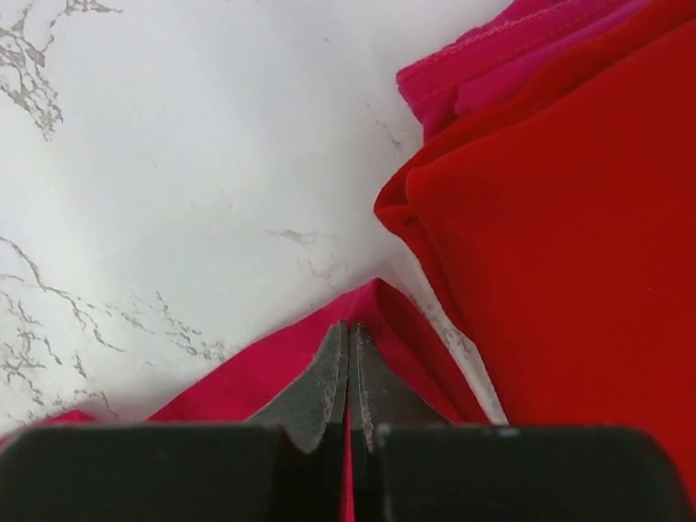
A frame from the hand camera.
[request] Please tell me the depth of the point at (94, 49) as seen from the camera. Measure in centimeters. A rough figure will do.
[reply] 19 cm
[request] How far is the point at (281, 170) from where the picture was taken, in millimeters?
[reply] 178 mm
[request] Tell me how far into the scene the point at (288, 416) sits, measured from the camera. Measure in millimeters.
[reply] 81 mm
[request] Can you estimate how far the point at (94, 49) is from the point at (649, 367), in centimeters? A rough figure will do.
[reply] 21 cm
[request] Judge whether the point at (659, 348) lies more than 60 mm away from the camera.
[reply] yes
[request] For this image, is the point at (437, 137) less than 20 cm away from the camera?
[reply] yes
